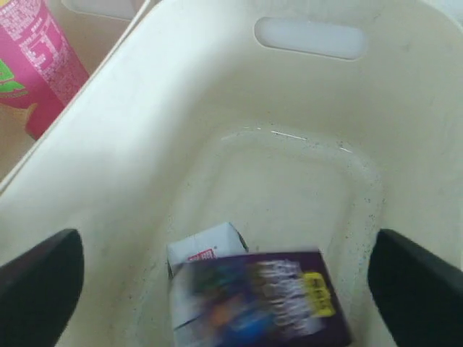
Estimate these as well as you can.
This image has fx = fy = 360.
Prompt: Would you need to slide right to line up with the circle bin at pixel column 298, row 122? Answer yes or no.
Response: Yes.

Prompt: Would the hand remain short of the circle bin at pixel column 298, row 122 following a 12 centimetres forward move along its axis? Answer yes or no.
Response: Yes.

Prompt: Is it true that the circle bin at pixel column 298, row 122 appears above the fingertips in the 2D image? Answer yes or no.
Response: Yes.

